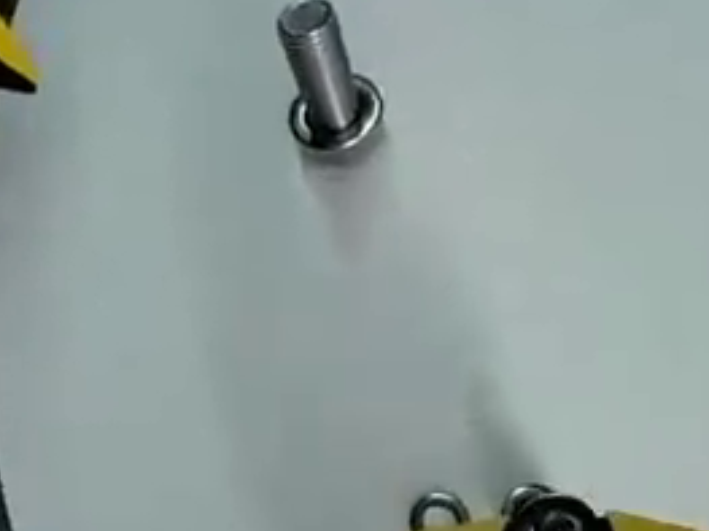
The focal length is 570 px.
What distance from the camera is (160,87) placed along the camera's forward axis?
0.857 ft

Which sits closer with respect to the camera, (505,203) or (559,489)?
(559,489)

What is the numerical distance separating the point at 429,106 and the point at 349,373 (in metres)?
0.11

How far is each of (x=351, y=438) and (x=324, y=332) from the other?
0.04 metres

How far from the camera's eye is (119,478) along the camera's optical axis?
0.648 feet

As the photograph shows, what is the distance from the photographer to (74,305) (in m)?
0.23

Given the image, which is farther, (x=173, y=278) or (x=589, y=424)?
(x=173, y=278)

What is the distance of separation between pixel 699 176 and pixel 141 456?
0.798 feet

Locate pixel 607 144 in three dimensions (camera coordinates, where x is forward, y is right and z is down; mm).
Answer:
(205, 98, -49)

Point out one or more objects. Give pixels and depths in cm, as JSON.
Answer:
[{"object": "spare washer", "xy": [438, 505], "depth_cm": 17.2}, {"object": "stud", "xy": [322, 71], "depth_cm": 18.3}]

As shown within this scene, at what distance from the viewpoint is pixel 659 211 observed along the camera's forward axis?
0.627 feet

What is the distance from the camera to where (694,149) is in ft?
0.65

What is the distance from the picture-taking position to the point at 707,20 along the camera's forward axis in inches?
8.67

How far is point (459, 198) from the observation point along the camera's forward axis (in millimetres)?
209

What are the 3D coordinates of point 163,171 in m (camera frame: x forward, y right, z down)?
(0.241, -0.087, -0.040)

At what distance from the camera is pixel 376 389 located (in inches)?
7.47

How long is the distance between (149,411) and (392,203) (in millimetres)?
122

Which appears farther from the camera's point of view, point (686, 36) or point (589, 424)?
point (686, 36)
